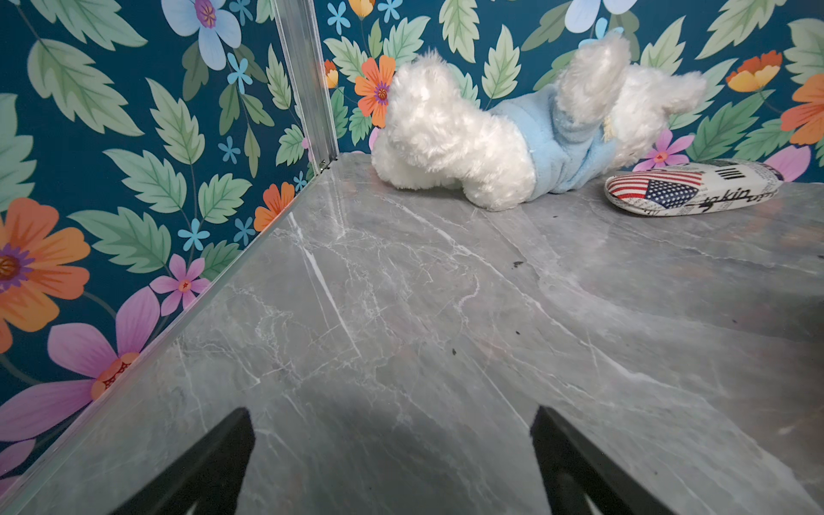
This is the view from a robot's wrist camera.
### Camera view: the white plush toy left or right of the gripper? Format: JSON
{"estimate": "right"}

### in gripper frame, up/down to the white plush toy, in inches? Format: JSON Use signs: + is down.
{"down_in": -2.0}

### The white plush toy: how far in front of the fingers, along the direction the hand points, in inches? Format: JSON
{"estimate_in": 9.1}

